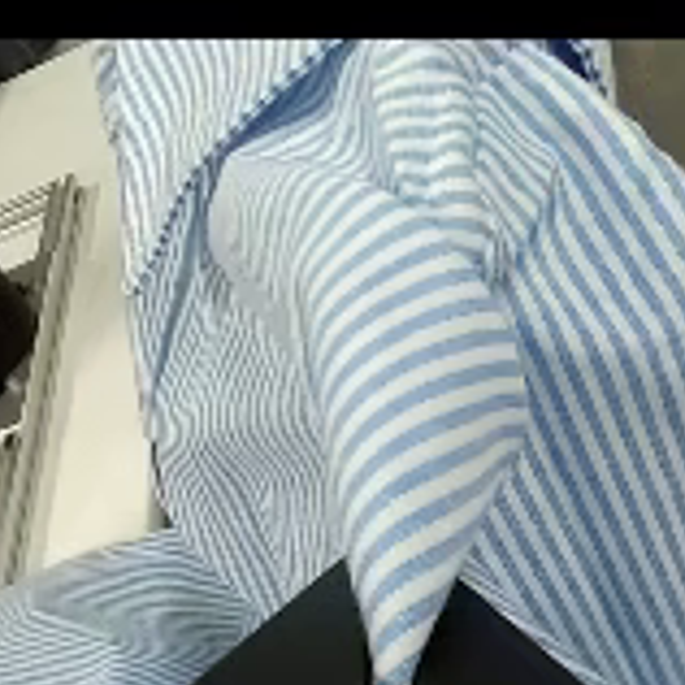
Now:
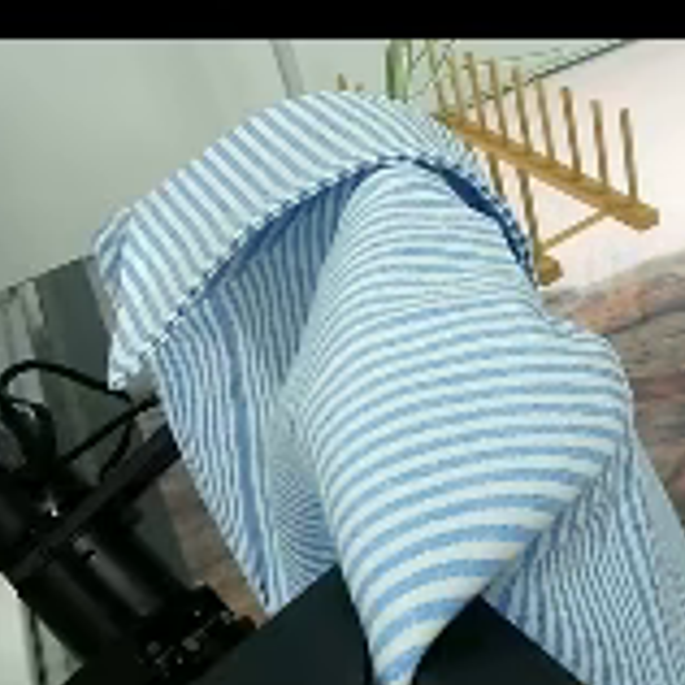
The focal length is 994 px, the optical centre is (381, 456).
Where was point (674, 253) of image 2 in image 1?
out of view
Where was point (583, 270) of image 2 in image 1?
out of view
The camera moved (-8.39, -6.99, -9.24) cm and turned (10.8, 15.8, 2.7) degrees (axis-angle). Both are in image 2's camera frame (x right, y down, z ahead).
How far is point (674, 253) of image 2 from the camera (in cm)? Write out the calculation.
In image 1: out of view, so can't triangulate
Depth by eye ≈ 82.2 cm
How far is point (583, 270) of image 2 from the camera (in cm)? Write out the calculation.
In image 1: out of view, so can't triangulate
Depth by eye ≈ 83.6 cm
